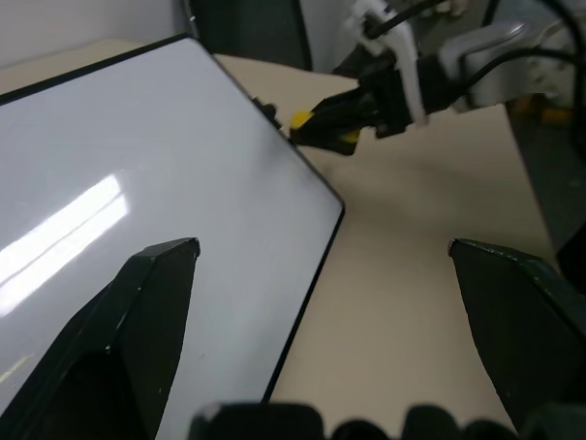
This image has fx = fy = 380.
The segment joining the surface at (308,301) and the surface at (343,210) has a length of 11 cm.
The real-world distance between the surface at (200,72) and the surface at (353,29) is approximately 12 cm.
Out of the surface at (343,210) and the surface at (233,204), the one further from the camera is the surface at (343,210).
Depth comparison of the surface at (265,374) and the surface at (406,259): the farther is the surface at (406,259).
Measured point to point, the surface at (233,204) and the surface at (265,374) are 11 cm apart.
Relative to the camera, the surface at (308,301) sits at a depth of 26 cm.
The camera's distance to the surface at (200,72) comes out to 29 cm.
